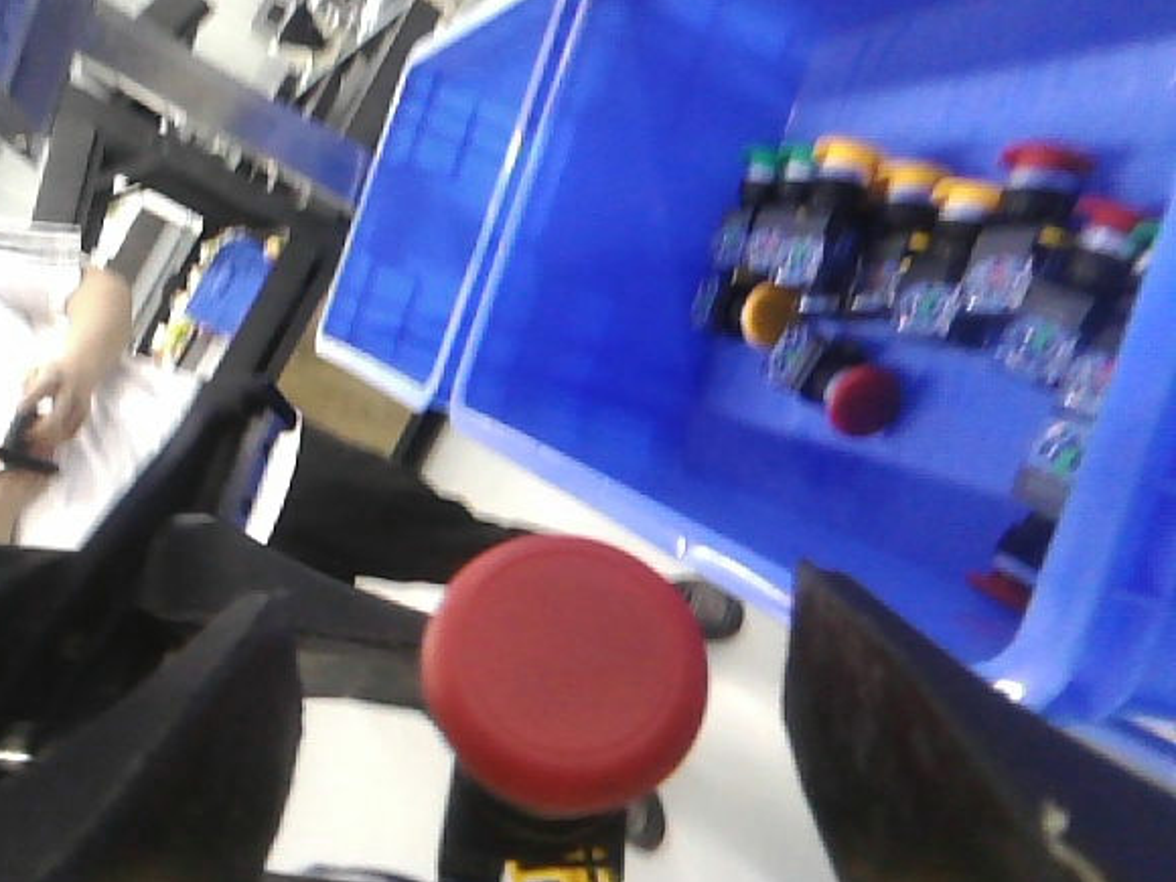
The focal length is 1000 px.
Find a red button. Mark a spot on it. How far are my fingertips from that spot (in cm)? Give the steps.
Where the fingertips would meet: at (546, 656), depth ≈ 11.7 cm
Red button: at (564, 657), depth ≈ 13.3 cm
Forward = object depth - fingertip depth = 13.3 - 11.7 = 1.6 cm
Right of the fingertips ≈ 0.3 cm
Down from the fingertips ≈ 0.5 cm
Distance = sqrt(forward^2 + right^2 + down^2) = sqrt(1.6^2 + 0.3^2 + 0.5^2) = 1.7 cm
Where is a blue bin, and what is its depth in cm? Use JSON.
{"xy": [467, 110], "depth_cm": 102.8}
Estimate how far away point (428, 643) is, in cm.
13.6
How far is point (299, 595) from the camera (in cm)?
19.2
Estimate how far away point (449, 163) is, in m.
1.030
